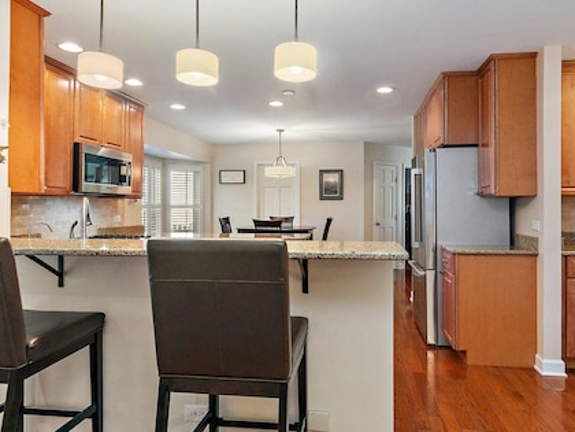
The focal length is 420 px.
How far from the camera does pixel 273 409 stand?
1.89 m

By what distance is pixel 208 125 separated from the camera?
5.87 meters

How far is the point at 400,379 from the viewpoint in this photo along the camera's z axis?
9.63 ft

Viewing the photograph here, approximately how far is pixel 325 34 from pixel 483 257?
2.00 m

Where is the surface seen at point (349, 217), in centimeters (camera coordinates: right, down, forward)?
(109, 2, 722)

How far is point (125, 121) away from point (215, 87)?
1053mm

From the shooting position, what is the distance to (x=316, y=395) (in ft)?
6.06

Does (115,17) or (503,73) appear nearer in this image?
(115,17)

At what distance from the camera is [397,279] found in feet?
22.1

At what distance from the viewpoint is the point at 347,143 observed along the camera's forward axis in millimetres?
7239

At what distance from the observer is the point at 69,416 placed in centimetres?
190

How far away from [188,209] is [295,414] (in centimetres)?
589

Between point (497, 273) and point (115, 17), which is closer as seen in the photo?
point (115, 17)

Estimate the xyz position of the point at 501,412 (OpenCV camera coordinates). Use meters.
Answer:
(1.26, 1.14, 2.42)

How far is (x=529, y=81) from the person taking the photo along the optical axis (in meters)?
3.06

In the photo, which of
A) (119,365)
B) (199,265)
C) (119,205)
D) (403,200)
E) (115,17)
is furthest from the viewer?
(403,200)

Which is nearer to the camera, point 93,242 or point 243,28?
point 93,242

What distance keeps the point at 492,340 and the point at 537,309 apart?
41cm

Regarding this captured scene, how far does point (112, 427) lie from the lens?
2.00 metres

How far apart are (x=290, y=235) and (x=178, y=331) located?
3755mm

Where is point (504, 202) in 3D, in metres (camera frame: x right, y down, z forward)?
(1.86, -0.12, 3.50)

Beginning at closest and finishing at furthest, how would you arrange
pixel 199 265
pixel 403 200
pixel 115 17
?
pixel 199 265
pixel 115 17
pixel 403 200

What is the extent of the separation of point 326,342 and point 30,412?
51.6 inches
